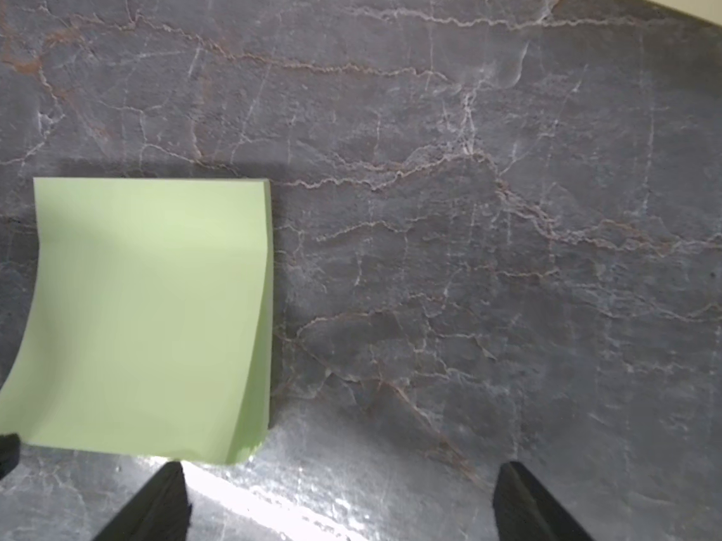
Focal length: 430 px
Estimate the distance from the camera to the point at 702,55. Answer: approx. 13.2 cm
Estimate the distance from the camera to the point at 582,99. Answer: approx. 13.4 cm
Estimate the distance from the camera to the point at 648,348. Answer: approx. 13.4 cm
